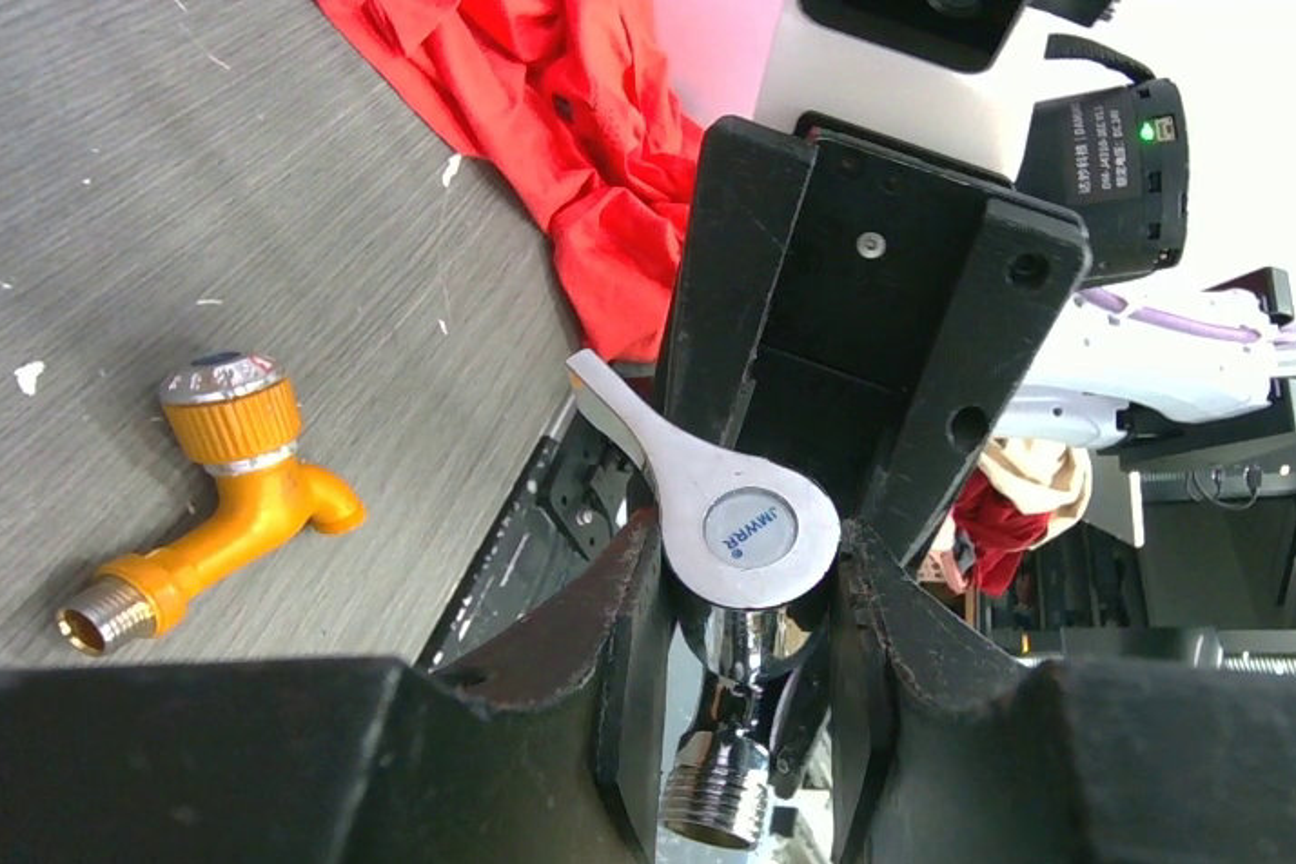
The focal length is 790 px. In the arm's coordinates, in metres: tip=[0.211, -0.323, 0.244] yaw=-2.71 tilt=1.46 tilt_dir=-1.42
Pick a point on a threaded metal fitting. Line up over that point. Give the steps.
Threaded metal fitting: pixel (106, 618)
Spot straight below the gripper: (20, 611)
Error right in the picture ≈ 0.010 m
Error up in the picture ≈ -0.001 m
Picture right, in the arm's axes = (cos(yaw), sin(yaw)) = (cos(-2.71), sin(-2.71)) = (-0.908, -0.418)
Picture up, in the arm's axes = (-sin(yaw), cos(yaw)) = (0.418, -0.908)
Move = error right × picture right + error up × picture up = 0.010 × (-0.908, -0.418) + (-0.001) × (0.418, -0.908) = (-0.009, -0.003) m
Goal = tip + move = (0.211, -0.323) + (-0.009, -0.003) = (0.202, -0.326) m
Distance to move = √((-0.009)² + (-0.003)²) = 0.009 m
Lined up before the move (within 0.02 m)? 0.009 < 0.02, so yes
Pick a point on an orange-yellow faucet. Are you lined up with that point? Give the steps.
Orange-yellow faucet: pixel (227, 400)
Spot straight below the gripper: (20, 611)
Error right in the picture ≈ 0.018 m
Error up in the picture ≈ 0.070 m
Picture right, in the arm's axes = (cos(yaw), sin(yaw)) = (cos(-2.71), sin(-2.71)) = (-0.908, -0.418)
Picture up, in the arm's axes = (-sin(yaw), cos(yaw)) = (0.418, -0.908)
Move = error right × picture right + error up × picture up = 0.018 × (-0.908, -0.418) + 0.070 × (0.418, -0.908) = (0.013, -0.071) m
Goal = tip + move = (0.211, -0.323) + (0.013, -0.071) = (0.224, -0.394) m
Distance to move = √(0.013² + (-0.071)²) = 0.072 m
Lined up (within 0.02 m)? 0.072 ≥ 0.02, so no
